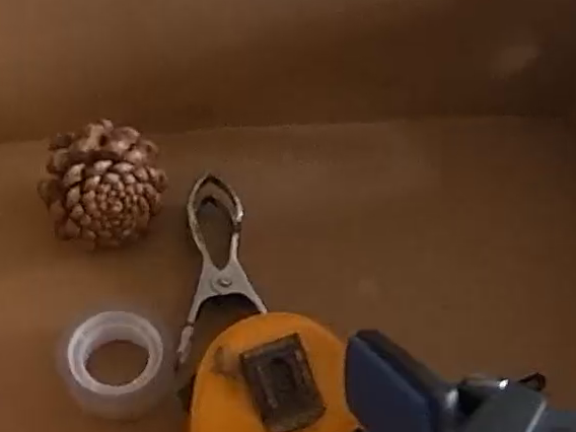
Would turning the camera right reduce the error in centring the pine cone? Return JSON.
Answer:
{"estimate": "no"}
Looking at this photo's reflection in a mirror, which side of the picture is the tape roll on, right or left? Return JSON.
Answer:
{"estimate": "right"}
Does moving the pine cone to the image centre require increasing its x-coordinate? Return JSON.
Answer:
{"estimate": "yes"}
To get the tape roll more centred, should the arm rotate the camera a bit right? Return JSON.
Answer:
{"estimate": "no"}
